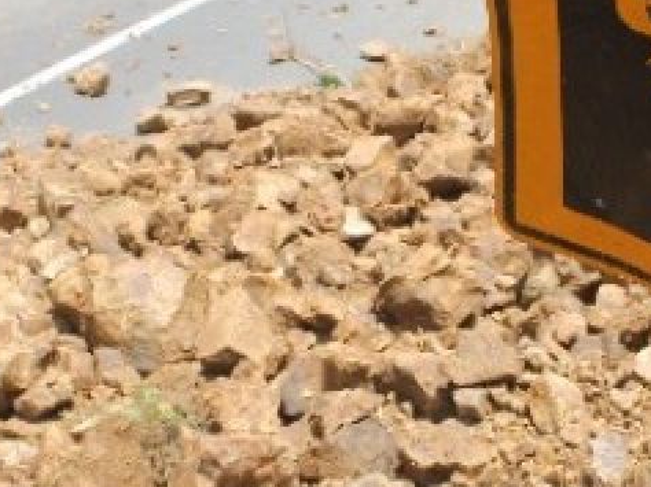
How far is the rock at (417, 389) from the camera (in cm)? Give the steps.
Edges: (383, 380), (451, 380)
True size ≈ 17.6 cm
Size in the image = 451 − 383 = 68 px
Focal length ≈ 1330 px
Depth = focal length × true size / size in the image = 1330 × 17.6 / 68 = 344.2 cm
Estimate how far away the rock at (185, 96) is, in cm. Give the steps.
Edges: (163, 97), (214, 92)
True size ≈ 24.4 cm
Size in the image = √((214 − 163)² + (97 − 92)²) = 51 px
Depth = focal length × true size / size in the image = 1330 × 24.4 / 51 = 636.3 cm
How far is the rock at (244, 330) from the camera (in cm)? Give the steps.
Edges: (232, 287), (232, 373)
True size ≈ 24.6 cm
Size in the image = 373 − 287 = 86 px
Depth = focal length × true size / size in the image = 1330 × 24.6 / 86 = 380.4 cm
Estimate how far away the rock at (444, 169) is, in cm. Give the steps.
Edges: (411, 169), (477, 169)
True size ≈ 23.1 cm
Size in the image = 477 − 411 = 66 px
Depth = focal length × true size / size in the image = 1330 × 23.1 / 66 = 465.5 cm
